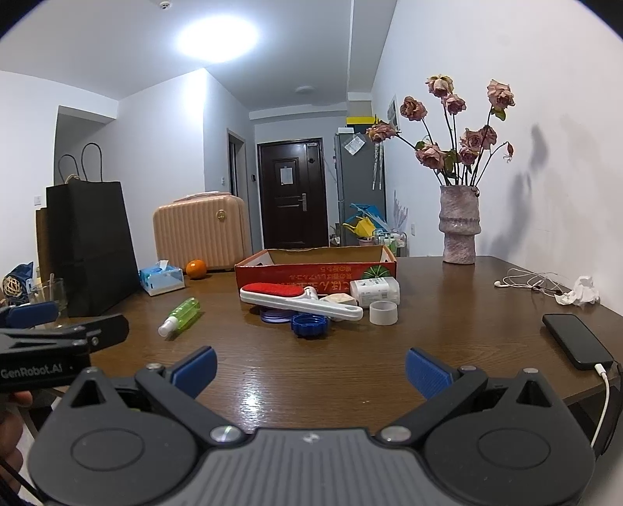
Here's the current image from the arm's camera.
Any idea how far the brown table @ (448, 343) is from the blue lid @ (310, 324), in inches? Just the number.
7.8
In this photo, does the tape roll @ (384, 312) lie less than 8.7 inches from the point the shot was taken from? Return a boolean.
False
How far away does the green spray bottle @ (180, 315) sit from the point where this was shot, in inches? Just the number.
17.7
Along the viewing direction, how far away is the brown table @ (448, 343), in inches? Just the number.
14.0
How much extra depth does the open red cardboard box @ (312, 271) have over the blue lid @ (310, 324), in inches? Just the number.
5.8
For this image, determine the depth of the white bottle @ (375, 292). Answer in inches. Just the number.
19.1
